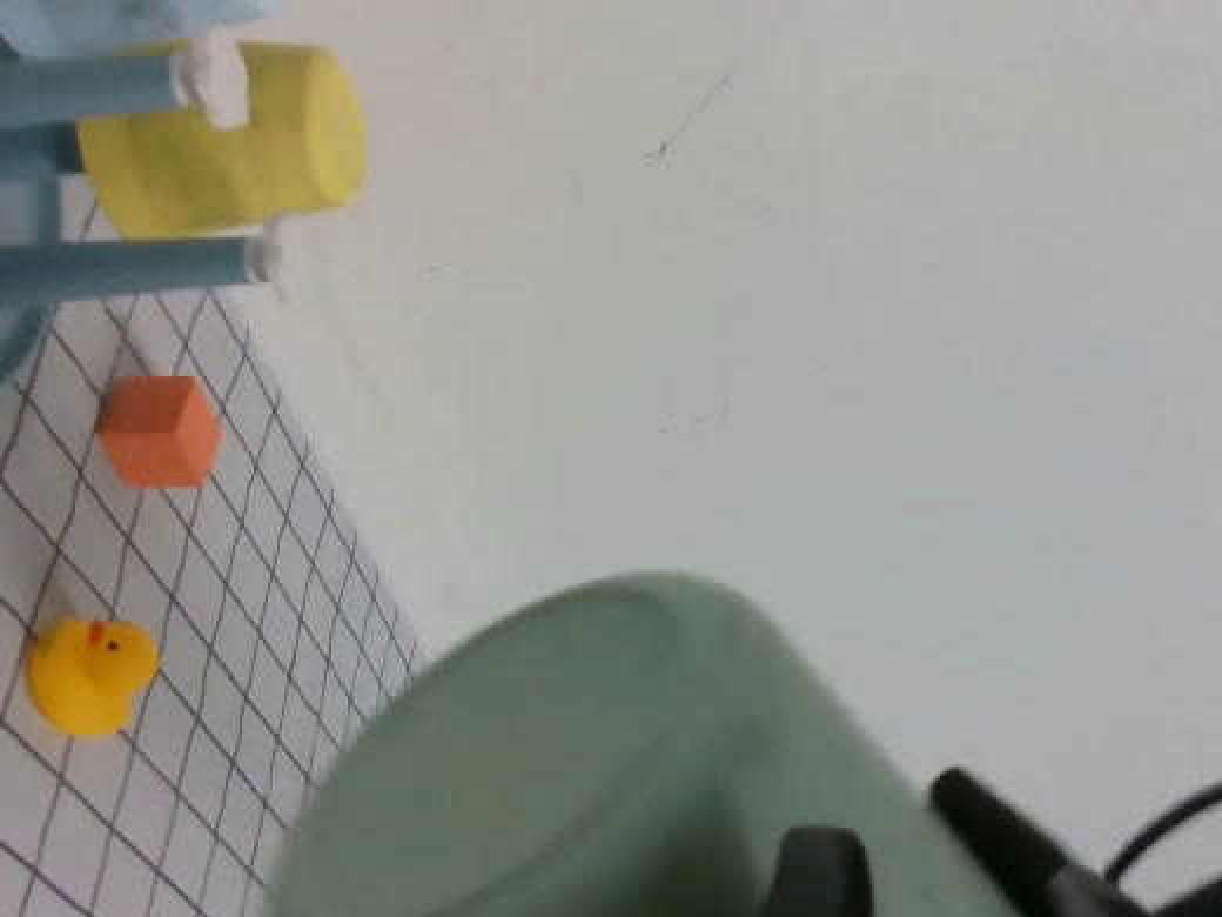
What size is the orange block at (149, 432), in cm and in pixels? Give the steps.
Actual span ≈ 5.2 cm
Edge pixels: (99, 432), (219, 432)
Apparent span = 219 - 99 = 120 px
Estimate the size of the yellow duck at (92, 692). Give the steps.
Actual span ≈ 4.5 cm
Edge pixels: (92, 621), (92, 734)
Apparent span = 734 - 621 = 113 px
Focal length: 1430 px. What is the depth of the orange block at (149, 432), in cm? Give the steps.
Depth = focal length × actual span / apparent span = 1430 × 5.2 / 120 = 62.0 cm
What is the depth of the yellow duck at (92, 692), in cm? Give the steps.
Depth = focal length × actual span / apparent span = 1430 × 4.5 / 113 = 56.9 cm
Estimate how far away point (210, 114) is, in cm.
45.6
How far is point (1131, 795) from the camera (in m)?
1.090
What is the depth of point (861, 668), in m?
0.987
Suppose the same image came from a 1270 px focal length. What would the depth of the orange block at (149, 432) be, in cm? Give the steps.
Depth = focal length × actual span / apparent span = 1270 × 5.2 / 120 = 55.0 cm
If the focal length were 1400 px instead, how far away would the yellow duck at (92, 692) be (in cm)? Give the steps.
Depth = focal length × actual span / apparent span = 1400 × 4.5 / 113 = 55.8 cm
